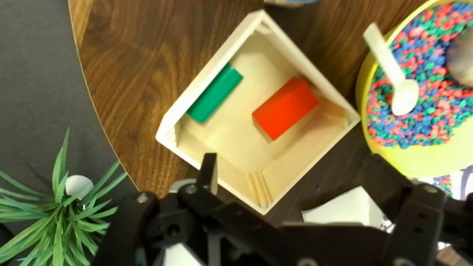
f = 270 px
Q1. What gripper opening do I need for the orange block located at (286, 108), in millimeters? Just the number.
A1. 38

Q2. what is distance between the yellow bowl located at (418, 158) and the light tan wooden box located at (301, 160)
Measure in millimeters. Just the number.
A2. 134

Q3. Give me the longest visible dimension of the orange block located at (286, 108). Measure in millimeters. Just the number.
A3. 63

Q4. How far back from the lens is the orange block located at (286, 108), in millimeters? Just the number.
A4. 275

